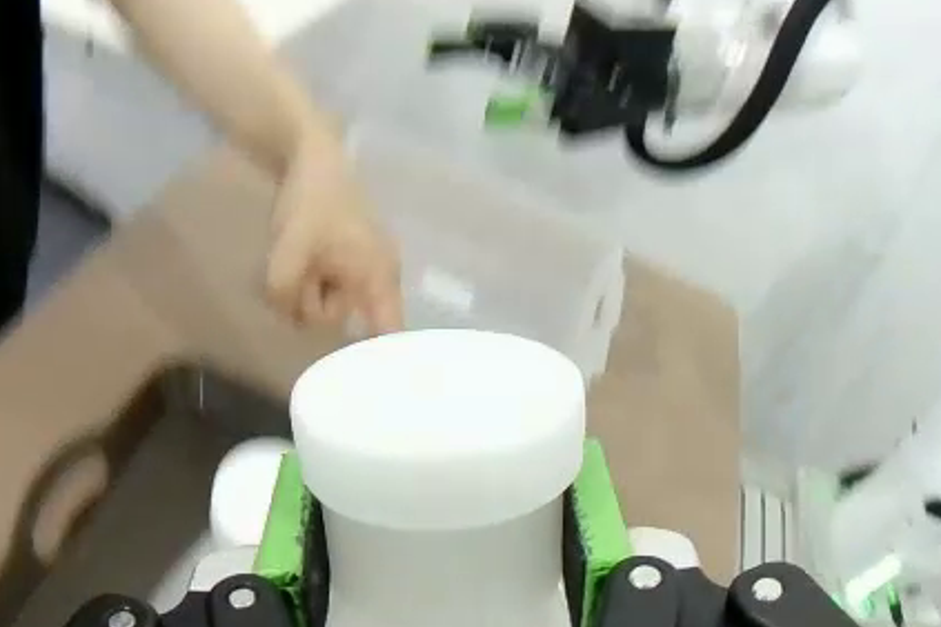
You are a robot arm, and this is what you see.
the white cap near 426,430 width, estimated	46 millimeters.
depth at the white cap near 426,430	119 millimeters.
